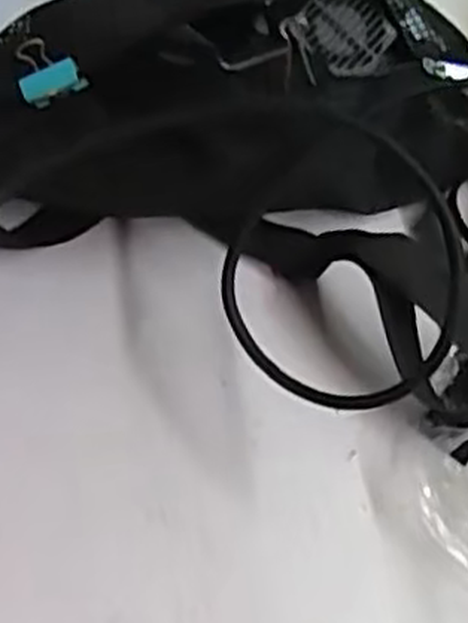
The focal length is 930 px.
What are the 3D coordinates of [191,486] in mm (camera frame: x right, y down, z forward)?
(-18, 72, 398)

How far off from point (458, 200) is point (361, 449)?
132mm

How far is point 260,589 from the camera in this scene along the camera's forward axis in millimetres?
384

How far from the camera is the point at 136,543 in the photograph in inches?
15.33

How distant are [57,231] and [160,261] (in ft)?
0.17

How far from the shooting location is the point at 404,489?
0.40 meters

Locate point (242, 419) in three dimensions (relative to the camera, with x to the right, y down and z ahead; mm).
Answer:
(4, 46, 408)

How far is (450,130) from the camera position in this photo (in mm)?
424

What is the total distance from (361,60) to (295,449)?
177 millimetres

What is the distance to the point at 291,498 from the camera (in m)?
0.40

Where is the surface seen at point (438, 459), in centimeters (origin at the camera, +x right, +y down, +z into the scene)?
(8.6, 6.2, 40.1)

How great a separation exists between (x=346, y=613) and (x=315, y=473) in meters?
0.06

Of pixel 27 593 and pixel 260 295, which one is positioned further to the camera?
pixel 260 295

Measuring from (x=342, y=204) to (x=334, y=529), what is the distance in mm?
149

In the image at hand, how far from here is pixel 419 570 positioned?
0.38m

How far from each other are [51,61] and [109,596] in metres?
0.22

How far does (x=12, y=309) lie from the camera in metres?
0.43

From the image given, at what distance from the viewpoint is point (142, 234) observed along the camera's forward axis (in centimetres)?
44.2

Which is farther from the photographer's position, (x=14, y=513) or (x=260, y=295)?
(x=260, y=295)

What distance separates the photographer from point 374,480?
398mm
